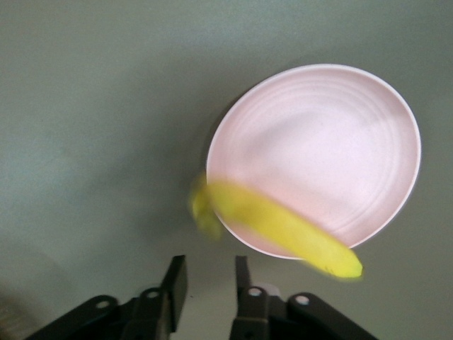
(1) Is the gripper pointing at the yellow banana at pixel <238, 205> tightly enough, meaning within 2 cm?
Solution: No
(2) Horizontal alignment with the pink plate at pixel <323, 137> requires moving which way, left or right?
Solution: right
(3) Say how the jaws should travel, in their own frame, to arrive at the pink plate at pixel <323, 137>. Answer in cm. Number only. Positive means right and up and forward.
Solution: 10.3, 8.0, 10.9
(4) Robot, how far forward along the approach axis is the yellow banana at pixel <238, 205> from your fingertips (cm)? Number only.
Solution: 4.9
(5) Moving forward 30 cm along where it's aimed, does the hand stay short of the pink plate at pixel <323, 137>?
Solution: No
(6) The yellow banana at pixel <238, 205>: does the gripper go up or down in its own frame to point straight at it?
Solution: up
